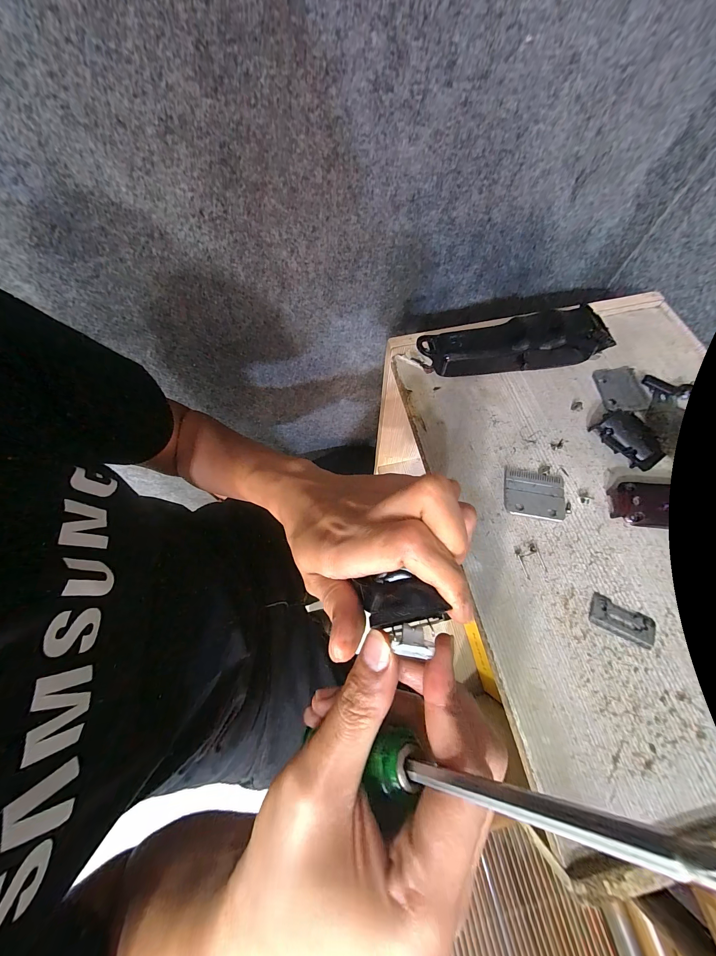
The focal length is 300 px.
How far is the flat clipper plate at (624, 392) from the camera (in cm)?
28.1
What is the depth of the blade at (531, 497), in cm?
24.6
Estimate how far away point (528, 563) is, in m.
0.224
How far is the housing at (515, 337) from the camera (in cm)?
27.3
